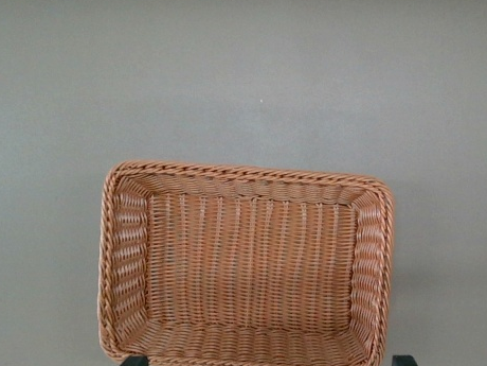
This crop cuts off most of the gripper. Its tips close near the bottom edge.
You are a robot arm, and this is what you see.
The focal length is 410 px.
Does the brown wicker basket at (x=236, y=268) lie on the left-hand or right-hand side of the gripper?
A) left
B) right
A
Forward gap along the gripper's axis between gripper tips and the brown wicker basket?
A) 36.3 inches
B) 23.2 inches
C) 14.8 inches
C
